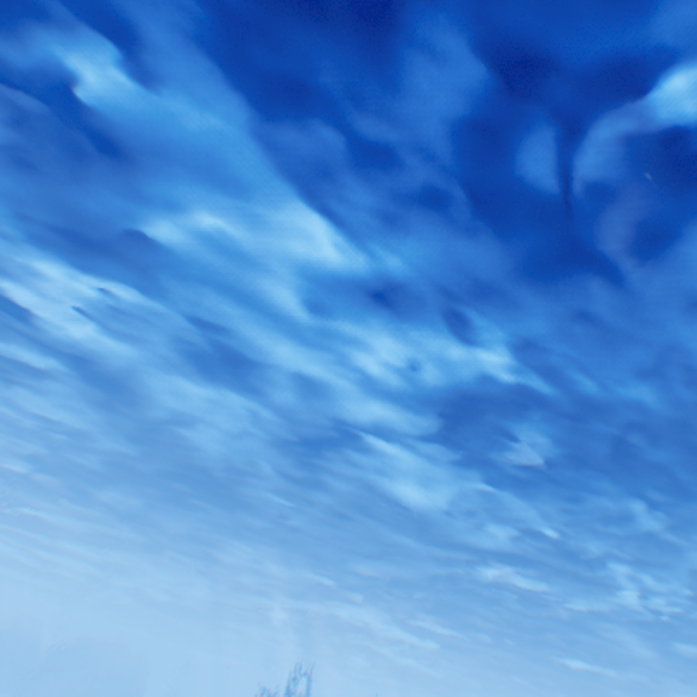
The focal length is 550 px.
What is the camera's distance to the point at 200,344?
44.1 ft

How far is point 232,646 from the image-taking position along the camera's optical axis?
5760cm

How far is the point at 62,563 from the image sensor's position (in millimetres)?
43072

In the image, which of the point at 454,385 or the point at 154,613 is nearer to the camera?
the point at 454,385

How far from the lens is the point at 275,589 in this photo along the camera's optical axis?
1274 inches

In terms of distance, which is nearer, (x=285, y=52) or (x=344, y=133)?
(x=285, y=52)

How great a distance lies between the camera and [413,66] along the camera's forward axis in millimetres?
6617

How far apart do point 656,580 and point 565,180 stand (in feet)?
51.2

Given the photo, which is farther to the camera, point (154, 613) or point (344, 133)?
point (154, 613)

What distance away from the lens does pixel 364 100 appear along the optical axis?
720 cm

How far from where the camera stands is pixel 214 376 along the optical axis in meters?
14.5

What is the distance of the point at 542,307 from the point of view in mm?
9185

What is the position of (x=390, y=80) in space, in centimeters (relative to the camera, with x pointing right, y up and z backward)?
(56, 344, -685)

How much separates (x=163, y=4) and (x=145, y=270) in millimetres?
5672

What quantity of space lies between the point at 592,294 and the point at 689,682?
2713 centimetres

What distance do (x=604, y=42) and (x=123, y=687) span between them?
5271 cm

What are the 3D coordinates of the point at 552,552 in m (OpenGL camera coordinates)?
(6.70, -6.61, -17.63)

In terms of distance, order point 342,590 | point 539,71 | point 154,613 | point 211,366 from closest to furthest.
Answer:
point 539,71
point 211,366
point 342,590
point 154,613

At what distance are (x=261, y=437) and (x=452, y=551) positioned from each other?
8.51 m

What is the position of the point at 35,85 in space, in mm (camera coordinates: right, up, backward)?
(-4655, 3995, -8758)

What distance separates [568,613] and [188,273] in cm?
2033

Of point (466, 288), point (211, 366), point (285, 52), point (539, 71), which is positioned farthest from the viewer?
point (211, 366)

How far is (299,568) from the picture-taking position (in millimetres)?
27418
